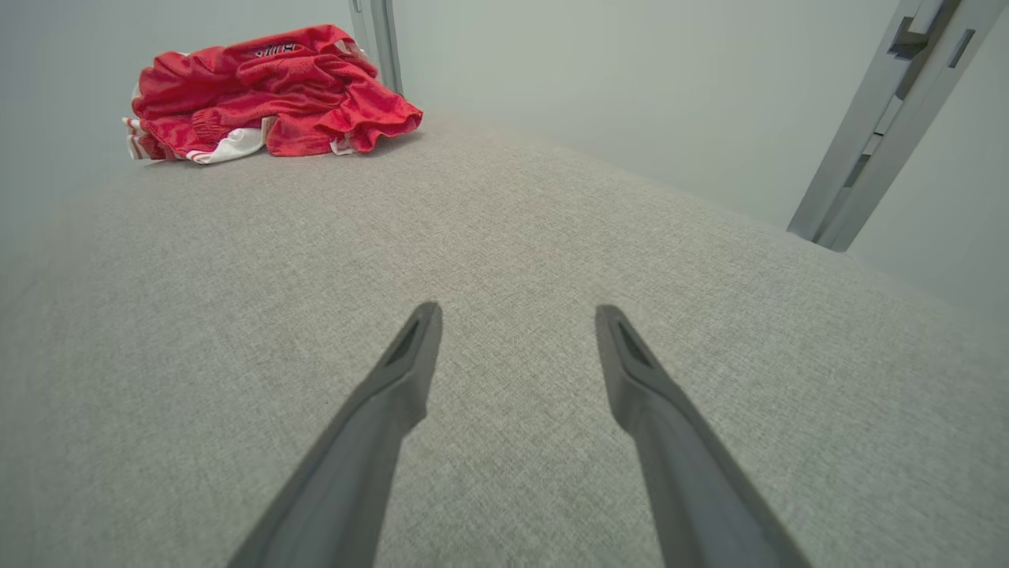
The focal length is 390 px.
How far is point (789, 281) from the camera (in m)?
0.228
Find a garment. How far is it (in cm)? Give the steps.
Location: (267, 87)
Endpoints: (267, 36), (275, 156)
Size in the image = √((275 - 267)² + (156 - 36)²) = 120 px
Real size ≈ 10.9 cm
Distance from the camera = focal length × real size / size in the image = 390 × 10.9 / 120 = 35.4 cm
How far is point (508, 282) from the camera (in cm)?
22.0
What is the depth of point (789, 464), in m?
0.141
